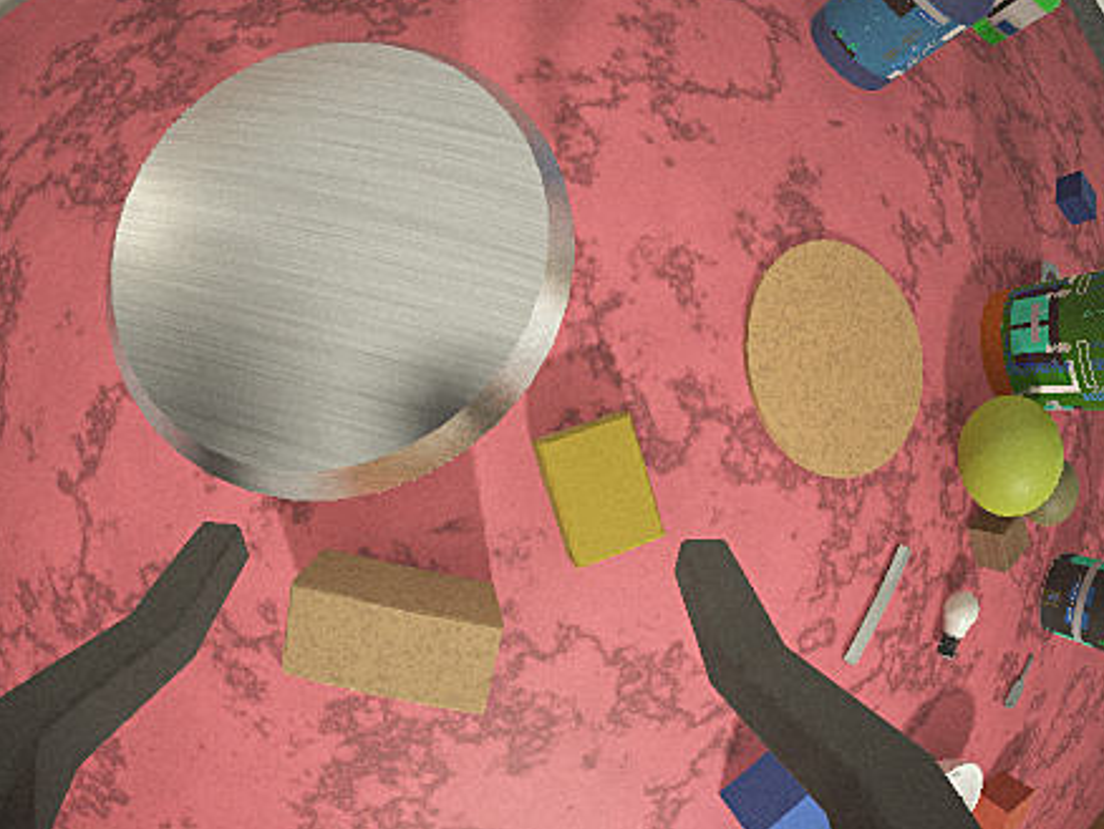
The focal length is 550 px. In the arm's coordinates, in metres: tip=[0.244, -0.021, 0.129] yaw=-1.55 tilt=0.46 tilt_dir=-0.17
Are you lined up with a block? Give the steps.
Block: pixel (598, 487)
Spot straight below the gripper: (454, 497)
Error right in the image ≈ 0.044 m
Error up in the image ≈ 0.006 m
Image right, in the arm's axes = (cos(yaw), sin(yaw)) = (cos(-1.55), sin(-1.55)) = (0.021, -1.000)
Image up, in the arm's axes = (-sin(yaw), cos(yaw)) = (1.000, 0.021)
Move = error right × image right + error up × image up = 0.044 × (0.021, -1.000) + 0.006 × (1.000, 0.021) = (0.007, -0.044) m
Target = tip + move = (0.244, -0.021) + (0.007, -0.044) = (0.251, -0.065) m
Length of the move = √(0.007² + (-0.044)²) = 0.045 m
Lined up (within 0.02 m)? 0.045 ≥ 0.02, so no
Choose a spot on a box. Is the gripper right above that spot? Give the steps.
Box: pixel (394, 631)
Spot straight below the gripper: (454, 497)
Error right in the image ≈ -0.017 m
Error up in the image ≈ -0.032 m
Image right, in the arm's axes = (cos(yaw), sin(yaw)) = (cos(-1.55), sin(-1.55)) = (0.021, -1.000)
Image up, in the arm's axes = (-sin(yaw), cos(yaw)) = (1.000, 0.021)
Move = error right × image right + error up × image up = -0.017 × (0.021, -1.000) + (-0.032) × (1.000, 0.021) = (-0.032, 0.016) m
Target = tip + move = (0.244, -0.021) + (-0.032, 0.016) = (0.212, -0.005) m
Length of the move = √((-0.032)² + 0.016²) = 0.036 m
Lined up (within 0.02 m)? 0.036 ≥ 0.02, so no
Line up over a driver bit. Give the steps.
Driver bit: pixel (878, 606)
Spot straight below the gripper: (454, 497)
Error right in the image ≈ 0.184 m
Error up in the image ≈ -0.050 m
Image right, in the arm's axes = (cos(yaw), sin(yaw)) = (cos(-1.55), sin(-1.55)) = (0.021, -1.000)
Image up, in the arm's axes = (-sin(yaw), cos(yaw)) = (1.000, 0.021)
Move = error right × image right + error up × image up = 0.184 × (0.021, -1.000) + (-0.050) × (1.000, 0.021) = (-0.046, -0.185) m
Target = tip + move = (0.244, -0.021) + (-0.046, -0.185) = (0.198, -0.206) m
Length of the move = √((-0.046)² + (-0.185)²) = 0.191 m
Already lined up (within 0.02 m)? 0.191 ≥ 0.02, so no
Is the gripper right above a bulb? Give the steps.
Bulb: pixel (956, 621)
Spot straight below the gripper: (454, 497)
Error right in the image ≈ 0.239 m
Error up in the image ≈ -0.063 m
Image right, in the arm's axes = (cos(yaw), sin(yaw)) = (cos(-1.55), sin(-1.55)) = (0.021, -1.000)
Image up, in the arm's axes = (-sin(yaw), cos(yaw)) = (1.000, 0.021)
Move = error right × image right + error up × image up = 0.239 × (0.021, -1.000) + (-0.063) × (1.000, 0.021) = (-0.058, -0.240) m
Target = tip + move = (0.244, -0.021) + (-0.058, -0.240) = (0.186, -0.261) m
Length of the move = √((-0.058)² + (-0.240)²) = 0.247 m
Lined up (within 0.02 m)? 0.247 ≥ 0.02, so no
